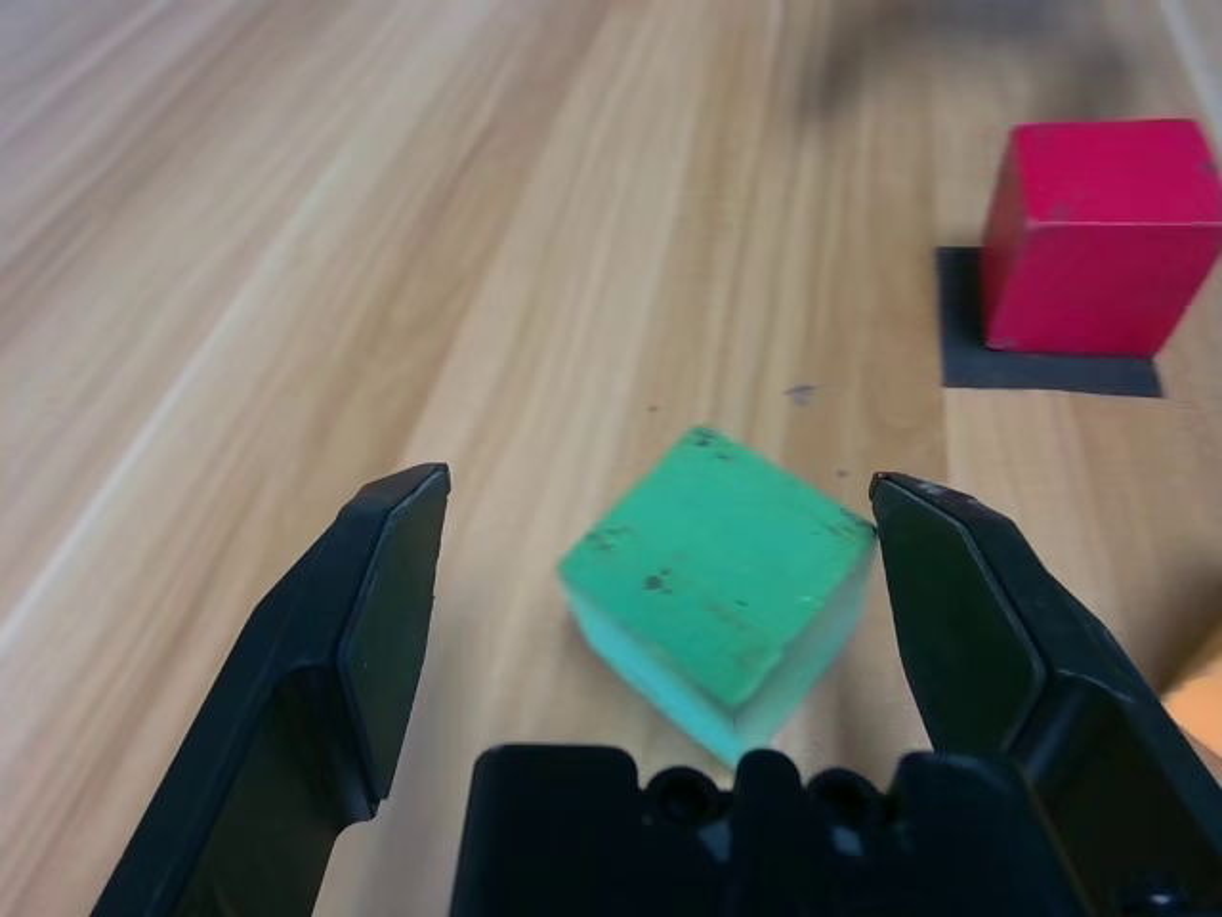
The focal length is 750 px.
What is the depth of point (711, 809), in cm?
6.1
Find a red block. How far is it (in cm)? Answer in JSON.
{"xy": [1104, 220], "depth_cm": 15.9}
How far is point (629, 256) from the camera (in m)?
0.238
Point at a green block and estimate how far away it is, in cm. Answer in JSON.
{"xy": [715, 587], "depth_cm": 12.1}
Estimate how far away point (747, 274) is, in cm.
22.5
